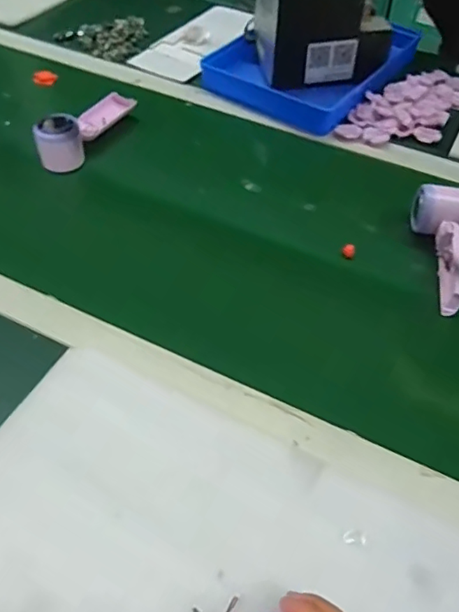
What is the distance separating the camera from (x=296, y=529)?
1.411 ft

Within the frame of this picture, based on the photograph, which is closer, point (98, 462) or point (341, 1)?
point (98, 462)

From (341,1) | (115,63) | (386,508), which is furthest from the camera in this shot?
(115,63)

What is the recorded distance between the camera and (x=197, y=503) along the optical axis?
17.39 inches

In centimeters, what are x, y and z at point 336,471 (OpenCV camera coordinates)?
(8.8, 13.7, 46.2)

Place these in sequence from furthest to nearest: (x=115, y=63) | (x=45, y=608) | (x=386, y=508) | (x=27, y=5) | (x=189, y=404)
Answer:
(x=27, y=5), (x=115, y=63), (x=189, y=404), (x=386, y=508), (x=45, y=608)

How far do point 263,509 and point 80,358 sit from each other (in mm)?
210

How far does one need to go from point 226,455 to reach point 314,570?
0.11 m

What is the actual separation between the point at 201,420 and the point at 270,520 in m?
0.10

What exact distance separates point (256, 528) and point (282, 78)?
66.5 cm

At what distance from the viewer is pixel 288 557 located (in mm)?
416

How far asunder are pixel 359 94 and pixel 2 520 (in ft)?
2.31

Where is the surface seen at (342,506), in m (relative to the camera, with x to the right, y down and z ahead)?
(0.089, 0.158, 0.441)

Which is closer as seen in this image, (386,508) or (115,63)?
(386,508)

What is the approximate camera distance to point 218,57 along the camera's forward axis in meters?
0.85

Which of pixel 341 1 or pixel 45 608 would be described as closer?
pixel 45 608

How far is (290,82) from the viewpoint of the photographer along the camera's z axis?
85.3cm

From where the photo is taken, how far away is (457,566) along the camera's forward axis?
41.3 cm

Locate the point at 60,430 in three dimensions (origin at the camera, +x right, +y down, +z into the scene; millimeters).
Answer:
(-143, 106, 476)

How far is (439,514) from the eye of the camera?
0.44 meters

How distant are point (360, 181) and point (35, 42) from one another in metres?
0.63

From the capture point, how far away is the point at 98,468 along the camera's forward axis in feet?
1.51

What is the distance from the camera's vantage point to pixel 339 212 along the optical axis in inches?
27.35
